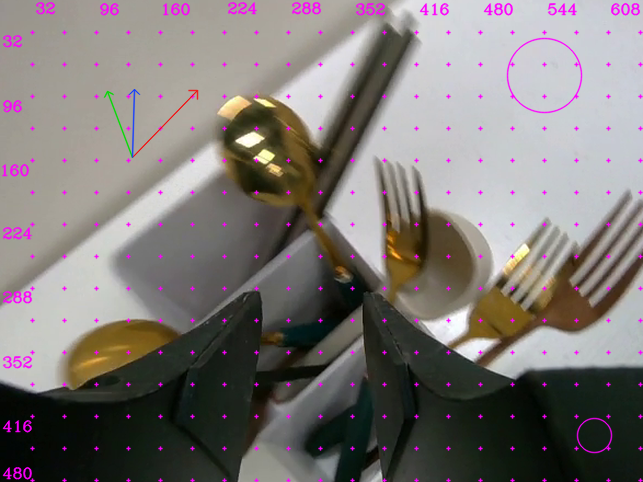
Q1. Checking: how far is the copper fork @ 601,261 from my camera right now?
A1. 16.8 cm

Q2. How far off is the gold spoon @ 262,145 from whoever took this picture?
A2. 17.3 cm

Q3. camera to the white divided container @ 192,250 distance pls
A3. 22.3 cm

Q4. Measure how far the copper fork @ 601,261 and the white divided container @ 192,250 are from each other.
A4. 18.7 cm

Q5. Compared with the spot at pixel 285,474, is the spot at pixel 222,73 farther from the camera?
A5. Yes

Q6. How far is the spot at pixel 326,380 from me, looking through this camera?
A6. 20.1 cm

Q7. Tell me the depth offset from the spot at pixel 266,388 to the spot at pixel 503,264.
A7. 8.5 cm

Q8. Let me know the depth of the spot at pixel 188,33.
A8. 33.0 cm

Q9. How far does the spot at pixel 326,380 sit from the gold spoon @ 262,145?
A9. 11.1 cm

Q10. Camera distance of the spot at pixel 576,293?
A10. 17.5 cm

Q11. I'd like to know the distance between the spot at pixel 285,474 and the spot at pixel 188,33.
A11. 31.1 cm

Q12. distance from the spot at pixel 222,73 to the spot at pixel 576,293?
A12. 32.2 cm

